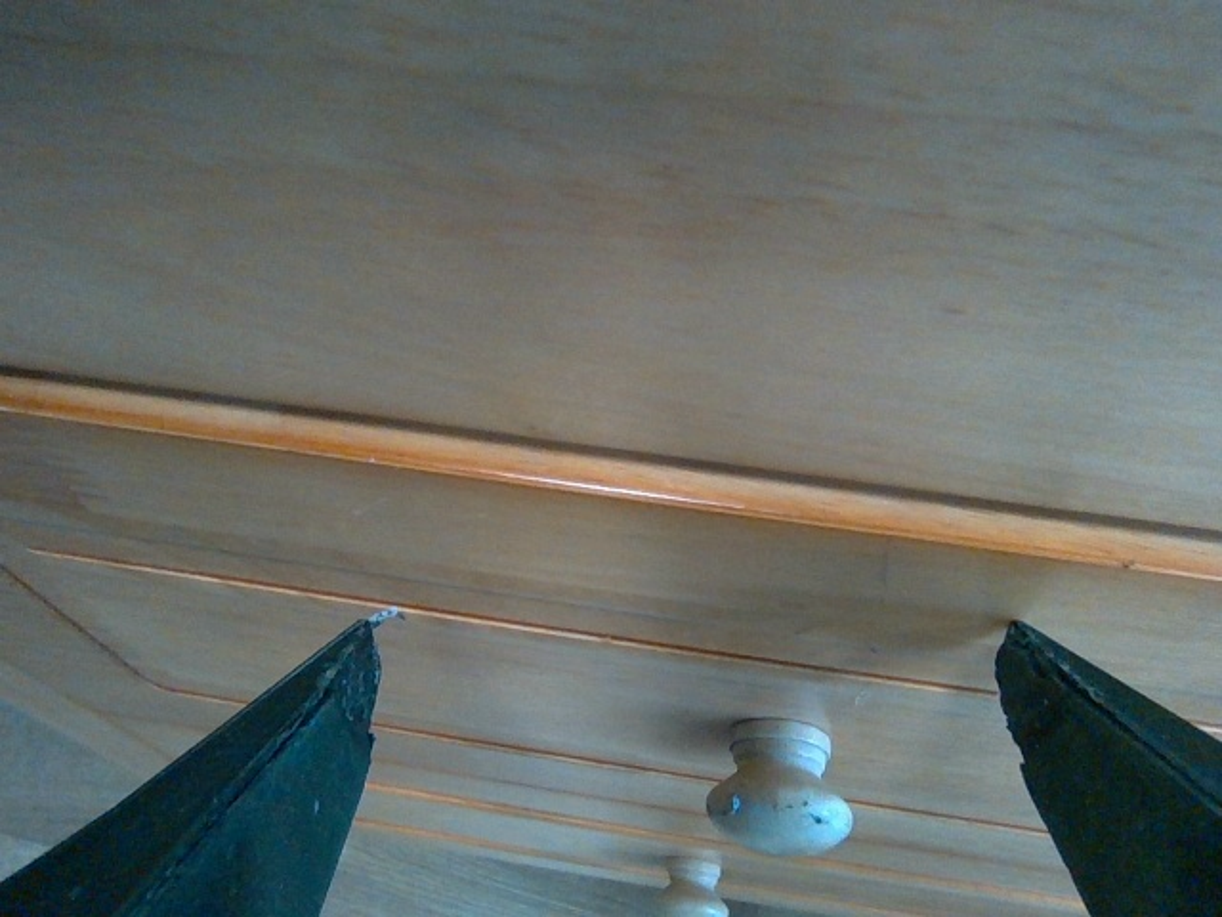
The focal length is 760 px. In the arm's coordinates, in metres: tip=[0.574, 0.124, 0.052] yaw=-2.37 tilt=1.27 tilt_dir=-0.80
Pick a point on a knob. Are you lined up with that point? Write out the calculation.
Knob: at (778, 791)
Going straight down, the gripper lands at: (671, 638)
Gap right in the picture: about 0.019 m
Gap up in the picture: about -0.006 m
Picture right, in the arm's axes = (cos(yaw), sin(yaw)) = (cos(-2.37), sin(-2.37)) = (-0.717, -0.697)
Picture up, in the arm's axes = (-sin(yaw), cos(yaw)) = (0.697, -0.717)
Move = gap right * picture right + gap up * picture up = 0.019 * (-0.717, -0.697) + (-0.006) * (0.697, -0.717) = (-0.018, -0.009) m
New position = tip + move = (0.574, 0.124) + (-0.018, -0.009) = (0.556, 0.115) m
Length of the move = sqrt((-0.018)^2 + (-0.009)^2) = 0.02012 m
Lined up (within 0.02 m)? 0.02012 >= 0.02, so no
